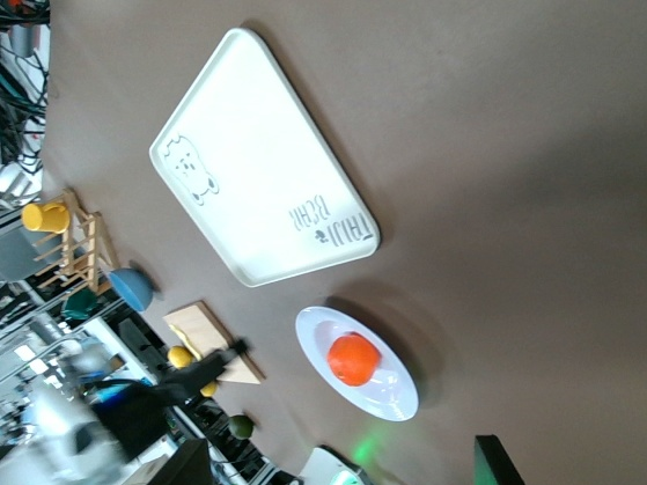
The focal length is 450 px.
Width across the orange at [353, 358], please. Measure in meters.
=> The estimated width of the orange at [353, 358] is 0.069 m.
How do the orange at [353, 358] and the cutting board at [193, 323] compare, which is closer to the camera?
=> Looking at the orange at [353, 358] and the cutting board at [193, 323], what sits nearer the lens is the orange.
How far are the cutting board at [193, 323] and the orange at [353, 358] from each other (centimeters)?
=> distance from the cutting board at [193, 323] to the orange at [353, 358] is roughly 64.7 cm
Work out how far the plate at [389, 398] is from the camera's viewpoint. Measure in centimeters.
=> The camera sees the plate at [389, 398] at a depth of 67.0 cm.
